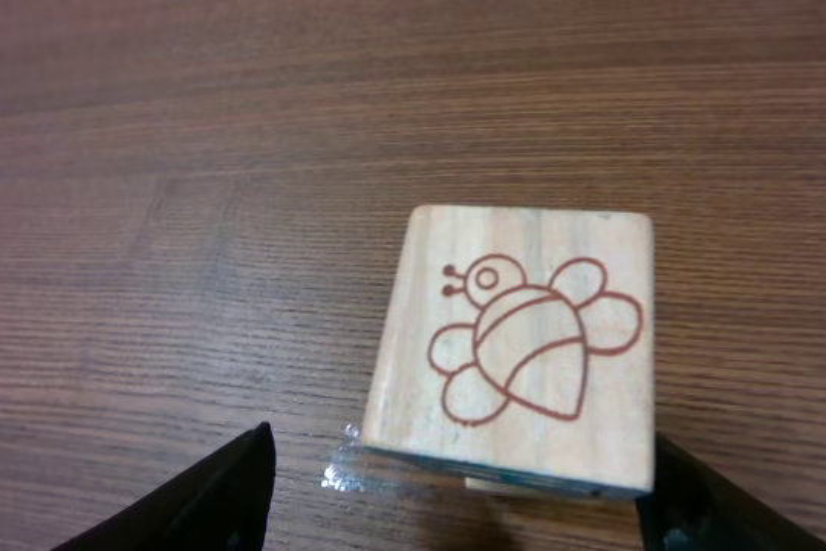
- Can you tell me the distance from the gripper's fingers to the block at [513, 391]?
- Around 4.6 centimetres, I'd say.
